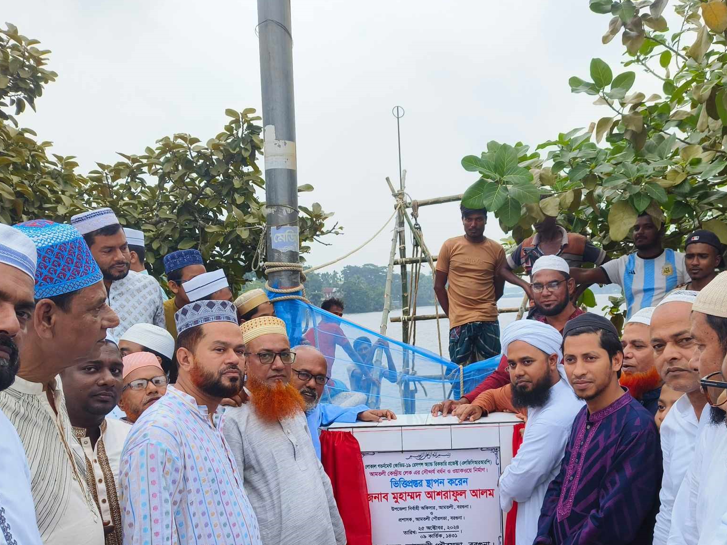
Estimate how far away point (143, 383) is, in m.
3.359
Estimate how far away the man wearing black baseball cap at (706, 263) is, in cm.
405.5
